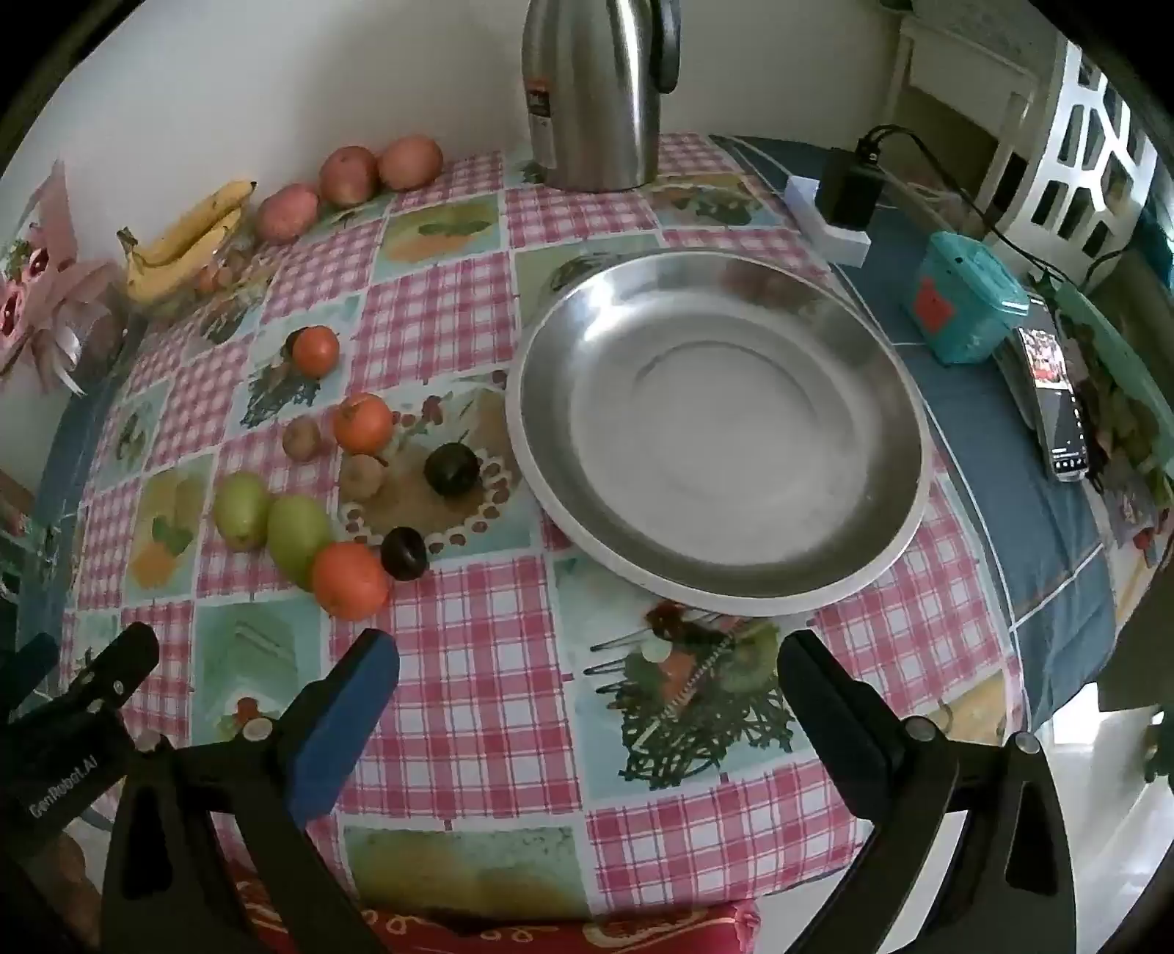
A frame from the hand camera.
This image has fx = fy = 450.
Which would be harder to squeeze onto a nearly full shelf, the dark round fruit @ column 450, row 468 or the steel plate @ column 711, row 425? the steel plate
Which would be more likely to stick out past the edges of a small coaster if placed on it, the dark round fruit @ column 450, row 468 or the steel plate @ column 711, row 425? the steel plate
